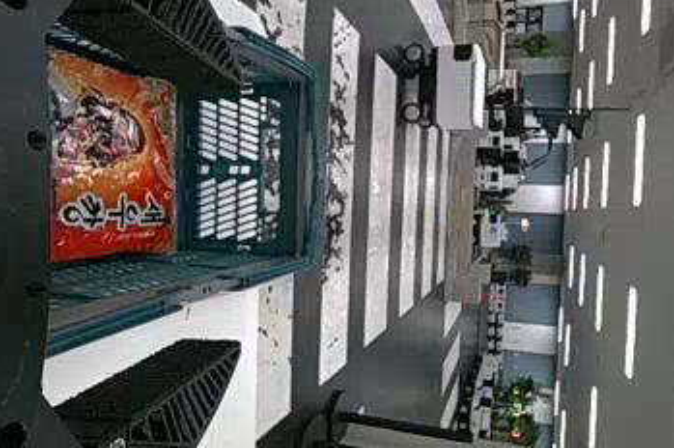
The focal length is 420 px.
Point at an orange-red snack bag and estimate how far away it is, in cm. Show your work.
Pixel: (118, 168)
Endpoints: (112, 68), (112, 253)
Size in the image = 253 - 68 = 185 px
Actual size ~ 15.2 cm
Distance = focal length * actual size / size in the image = 420 * 15.2 / 185 = 34.5 cm
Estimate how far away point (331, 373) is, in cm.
264.0
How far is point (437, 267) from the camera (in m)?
5.928
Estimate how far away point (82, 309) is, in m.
0.226
